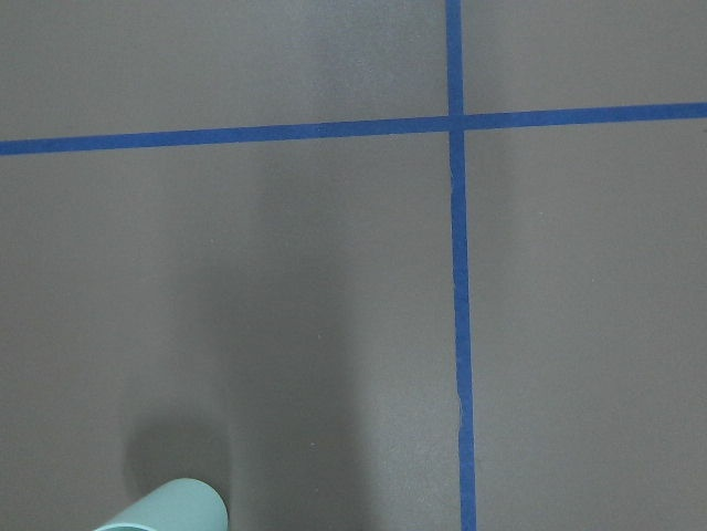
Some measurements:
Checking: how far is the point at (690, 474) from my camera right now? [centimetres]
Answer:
It's 33.1 centimetres away.
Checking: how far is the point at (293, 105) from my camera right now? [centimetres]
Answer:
It's 34.6 centimetres away.
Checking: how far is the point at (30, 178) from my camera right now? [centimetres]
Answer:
It's 36.1 centimetres away.
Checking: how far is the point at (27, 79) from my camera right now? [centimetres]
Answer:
It's 35.9 centimetres away.
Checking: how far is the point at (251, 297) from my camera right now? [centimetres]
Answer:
It's 35.0 centimetres away.
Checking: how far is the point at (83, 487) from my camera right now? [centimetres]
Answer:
It's 36.1 centimetres away.
